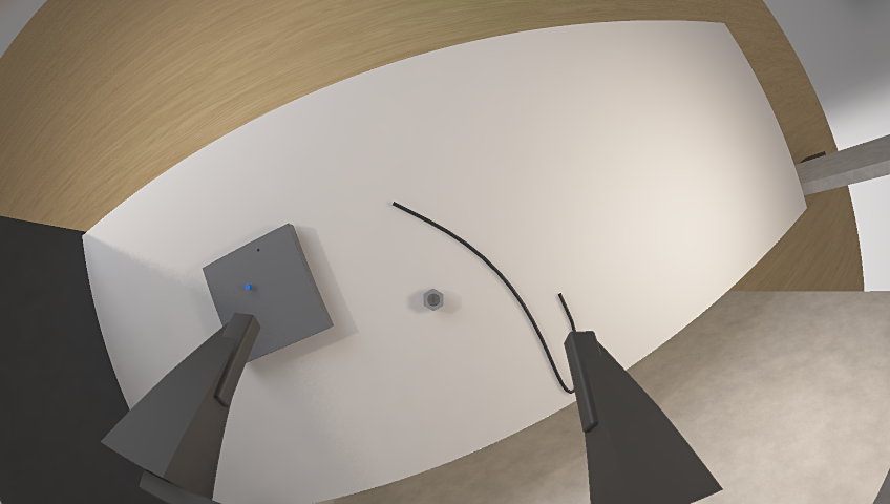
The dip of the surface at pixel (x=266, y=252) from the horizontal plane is 0°.
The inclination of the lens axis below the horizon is 83°.
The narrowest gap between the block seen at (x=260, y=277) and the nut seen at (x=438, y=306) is 124 mm.
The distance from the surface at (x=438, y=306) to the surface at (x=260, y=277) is 241 mm.
